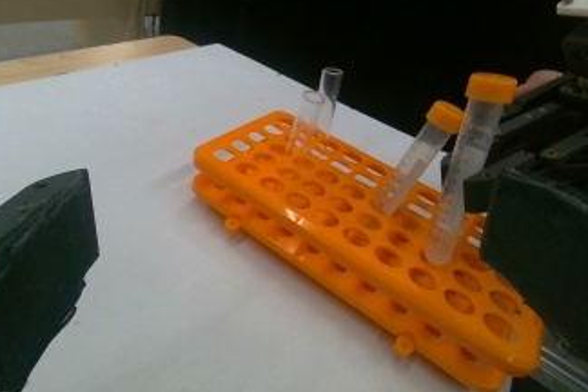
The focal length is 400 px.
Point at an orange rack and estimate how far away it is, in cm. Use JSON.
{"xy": [456, 316], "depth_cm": 21.4}
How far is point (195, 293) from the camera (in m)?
0.25
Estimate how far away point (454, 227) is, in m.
0.23
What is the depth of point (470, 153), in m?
0.21
